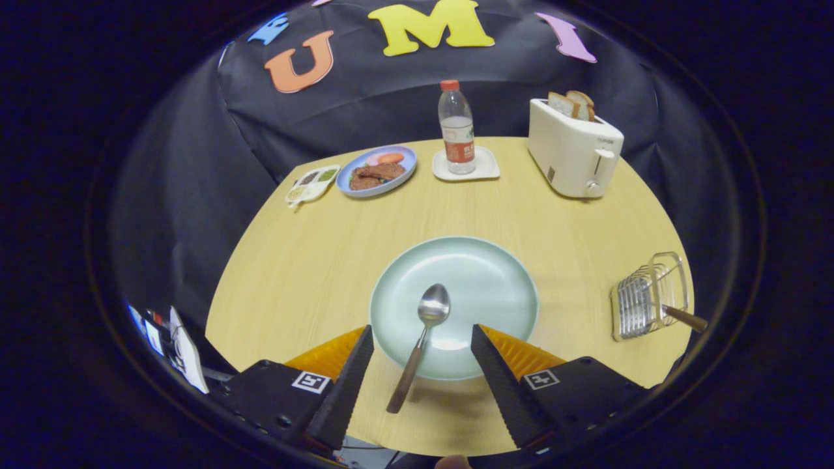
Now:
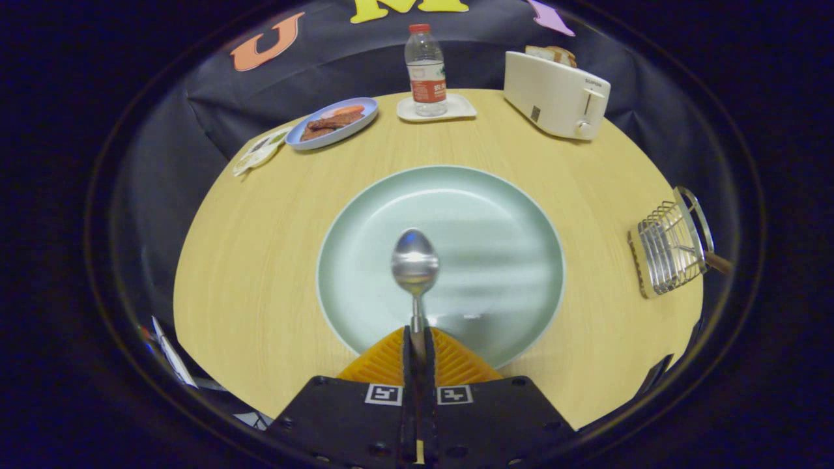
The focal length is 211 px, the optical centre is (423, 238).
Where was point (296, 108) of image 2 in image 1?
[339, 141]
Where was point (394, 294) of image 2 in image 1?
[417, 325]
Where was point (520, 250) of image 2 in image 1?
[510, 303]
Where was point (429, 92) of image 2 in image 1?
[459, 153]
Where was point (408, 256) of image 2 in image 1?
[432, 303]
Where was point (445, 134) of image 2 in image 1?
[472, 196]
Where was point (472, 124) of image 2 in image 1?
[495, 184]
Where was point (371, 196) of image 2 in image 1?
[410, 256]
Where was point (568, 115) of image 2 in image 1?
[579, 177]
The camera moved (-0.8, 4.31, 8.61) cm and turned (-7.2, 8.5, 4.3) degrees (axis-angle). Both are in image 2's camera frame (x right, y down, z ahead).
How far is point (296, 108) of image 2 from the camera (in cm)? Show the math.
Match in image 1: (339, 141)
Lens distortion: too large to triangulate
Depth ~ 46.6 cm
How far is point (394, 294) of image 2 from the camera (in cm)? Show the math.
Match in image 1: (417, 325)
Lens distortion: too large to triangulate
Depth ~ 16.6 cm
